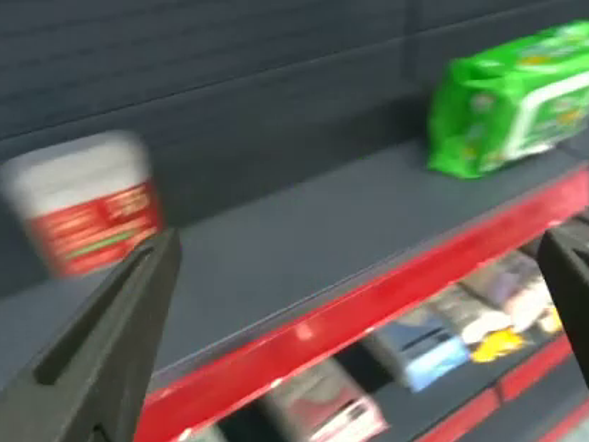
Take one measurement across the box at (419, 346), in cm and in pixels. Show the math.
Physical size ≈ 12.4 cm
Opposite edges: (386, 367), (448, 329)
Size in the image = sqrt((448 - 386)^2 + (367 - 329)^2) = 73 px
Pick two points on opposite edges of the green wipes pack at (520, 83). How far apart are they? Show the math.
Physical size ≈ 11.0 cm
Opposite edges: (507, 42), (543, 151)
Size in the image = sqrt((543 - 507)^2 + (151 - 42)^2) = 115 px
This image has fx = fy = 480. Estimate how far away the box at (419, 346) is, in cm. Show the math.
Distance = focal length * physical size / size in the image = 480 * 12.4 / 73 = 81.5 cm
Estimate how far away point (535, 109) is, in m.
0.429
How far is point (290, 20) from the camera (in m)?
0.580
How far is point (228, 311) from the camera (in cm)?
34.9
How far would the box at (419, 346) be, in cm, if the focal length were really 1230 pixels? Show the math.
Distance = focal length * physical size / size in the image = 1230 * 12.4 / 73 = 208.9 cm
